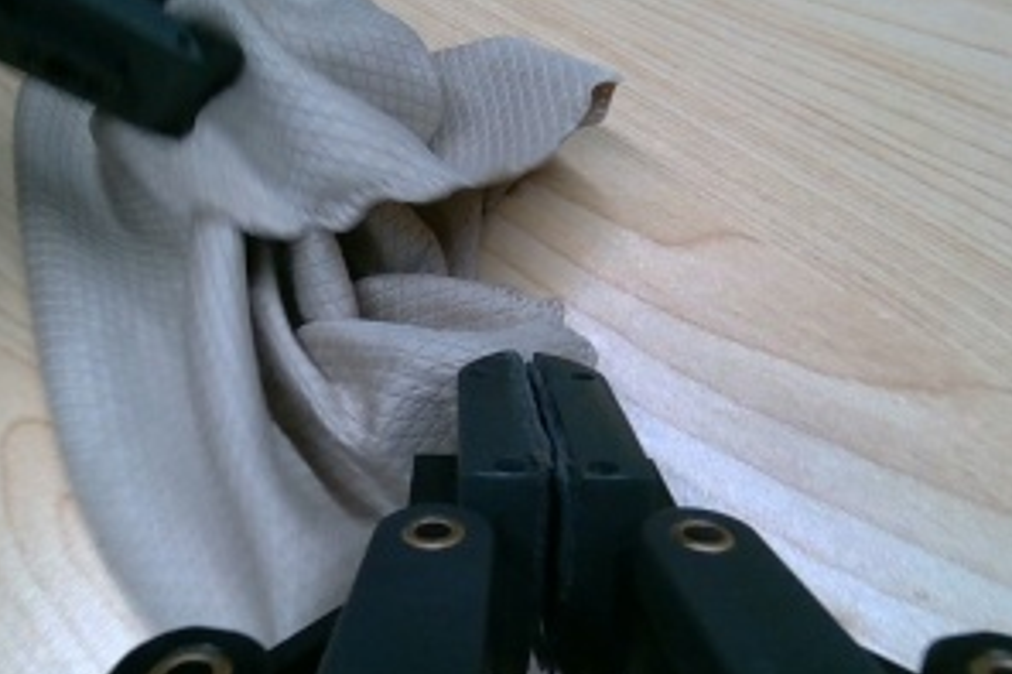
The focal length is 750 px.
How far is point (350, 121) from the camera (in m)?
0.123
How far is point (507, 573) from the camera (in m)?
0.069
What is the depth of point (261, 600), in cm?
11.0
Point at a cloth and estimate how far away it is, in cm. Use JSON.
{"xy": [264, 313], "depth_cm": 12.5}
